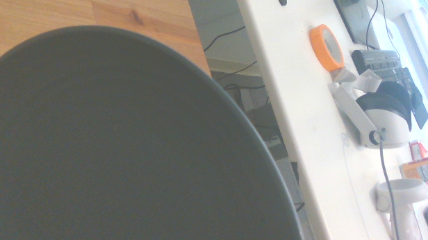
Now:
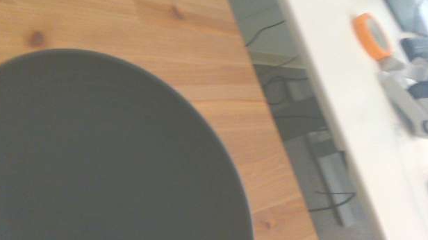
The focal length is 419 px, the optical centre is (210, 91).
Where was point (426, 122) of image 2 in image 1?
[373, 132]
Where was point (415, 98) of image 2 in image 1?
[363, 109]
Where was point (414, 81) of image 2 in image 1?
[363, 92]
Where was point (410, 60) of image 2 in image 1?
[360, 72]
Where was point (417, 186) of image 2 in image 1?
[361, 195]
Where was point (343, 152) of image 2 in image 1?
[295, 163]
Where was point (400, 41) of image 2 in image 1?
[352, 53]
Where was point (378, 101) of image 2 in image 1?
[329, 112]
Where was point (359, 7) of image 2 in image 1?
[316, 18]
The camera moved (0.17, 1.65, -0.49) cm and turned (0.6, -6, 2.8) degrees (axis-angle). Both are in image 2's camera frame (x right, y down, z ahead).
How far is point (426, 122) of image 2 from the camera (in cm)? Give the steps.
In image 1: (373, 132)
Lens distortion: small
Corrected for the turn = (373, 132) rotated by (-0.6, 6, -2.8) degrees = (428, 129)
Parallax in y = 129 - 122 = 7 px, too small to triangulate
Depth ≈ 77.9 cm
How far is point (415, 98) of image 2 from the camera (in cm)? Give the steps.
In image 1: (363, 109)
Lens distortion: small
Corrected for the turn = (363, 109) rotated by (-0.6, 6, -2.8) degrees = (416, 105)
Parallax in y = 105 - 98 = 7 px, too small to triangulate
Depth ≈ 81.6 cm
